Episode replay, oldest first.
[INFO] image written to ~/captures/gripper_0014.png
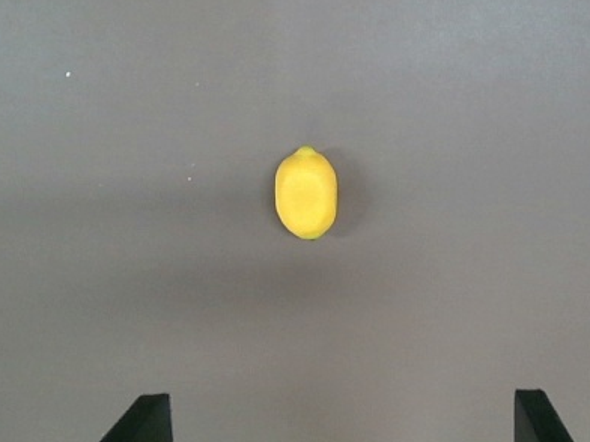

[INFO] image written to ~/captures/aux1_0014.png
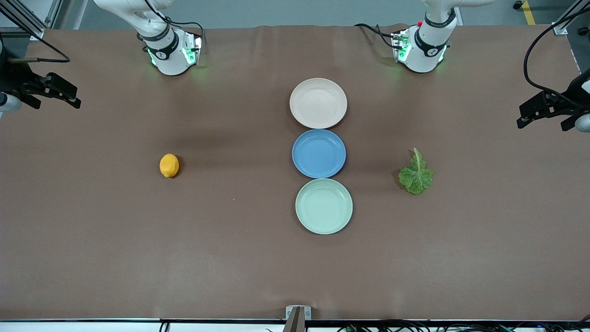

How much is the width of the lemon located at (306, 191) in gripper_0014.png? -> Around 6.2 centimeters.
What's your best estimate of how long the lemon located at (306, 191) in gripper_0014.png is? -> Around 9.0 centimeters.
